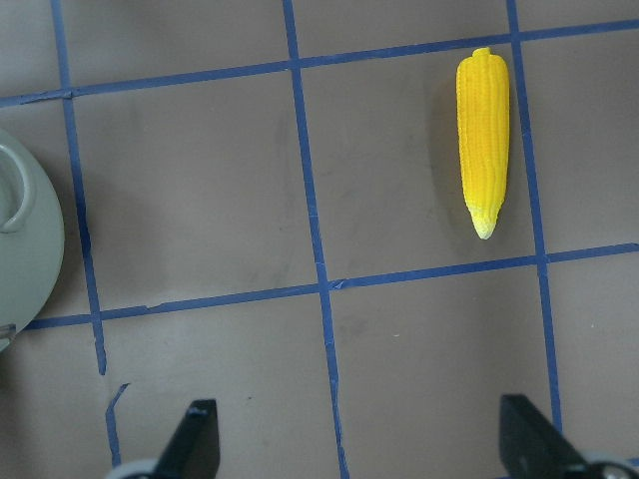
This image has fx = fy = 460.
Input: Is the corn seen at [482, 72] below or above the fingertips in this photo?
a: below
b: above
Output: b
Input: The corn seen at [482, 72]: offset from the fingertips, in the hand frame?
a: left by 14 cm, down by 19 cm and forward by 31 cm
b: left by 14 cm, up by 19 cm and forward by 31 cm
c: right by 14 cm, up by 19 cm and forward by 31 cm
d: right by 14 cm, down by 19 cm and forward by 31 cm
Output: c
